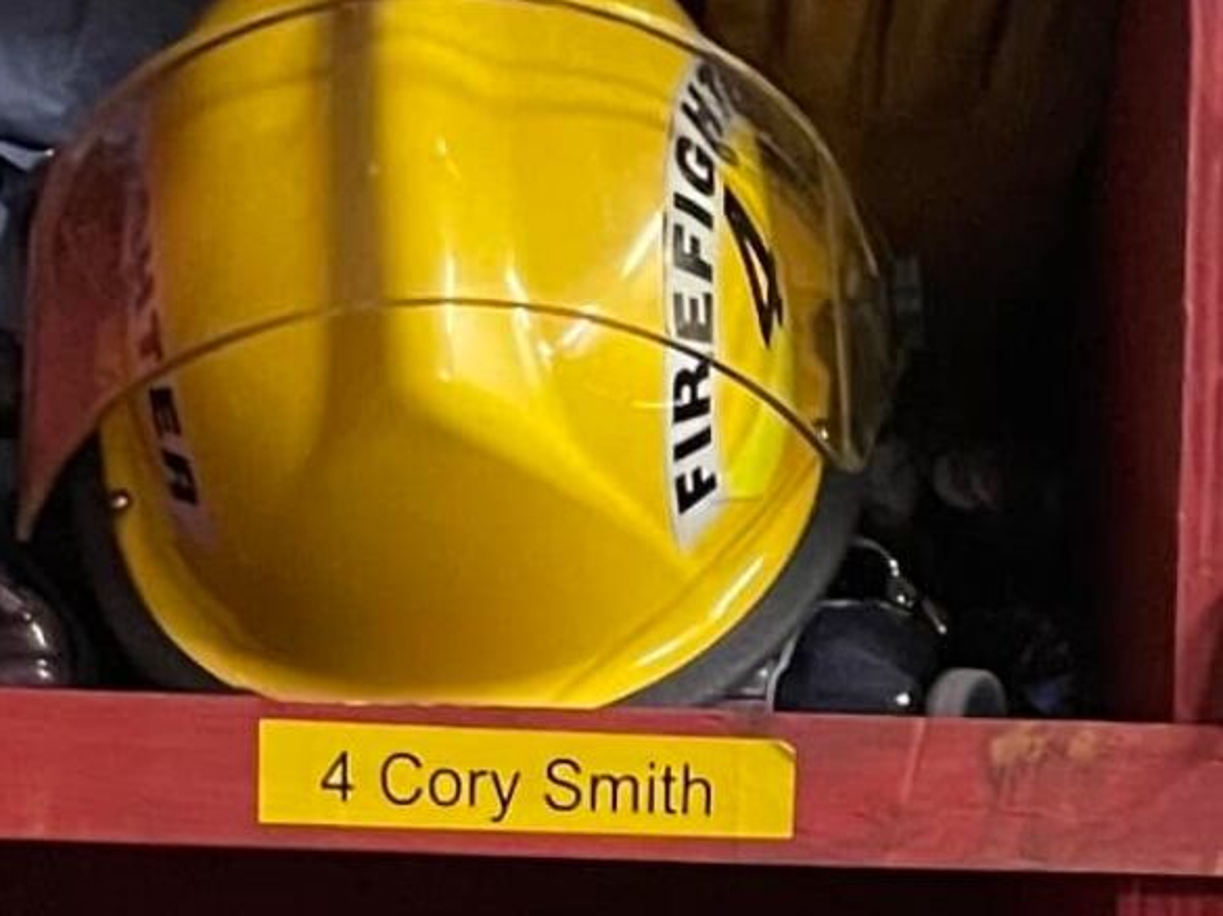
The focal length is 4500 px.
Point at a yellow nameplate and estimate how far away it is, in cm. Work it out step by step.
Position in the image: (523, 783)
Edges: (260, 770), (791, 791)
Size in the image = sqrt((791 - 260)^2 + (791 - 770)^2) = 531 px
Real size ≈ 14.5 cm
Distance from the camera = focal length * real size / size in the image = 4500 * 14.5 / 531 = 122.9 cm
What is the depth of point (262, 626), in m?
1.26
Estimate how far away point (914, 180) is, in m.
1.42
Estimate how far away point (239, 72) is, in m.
1.27
